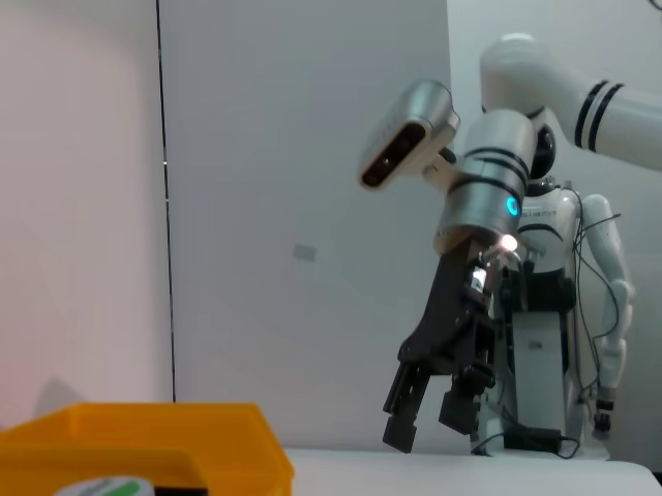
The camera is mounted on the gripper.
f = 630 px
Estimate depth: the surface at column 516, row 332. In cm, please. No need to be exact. 234 centimeters.
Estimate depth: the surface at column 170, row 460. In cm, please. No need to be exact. 43 centimeters.
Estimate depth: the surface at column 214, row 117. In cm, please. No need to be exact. 86 centimeters.
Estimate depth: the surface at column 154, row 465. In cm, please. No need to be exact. 43 centimeters.
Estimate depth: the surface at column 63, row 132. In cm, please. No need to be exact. 69 centimeters.
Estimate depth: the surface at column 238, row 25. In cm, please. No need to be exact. 85 centimeters.
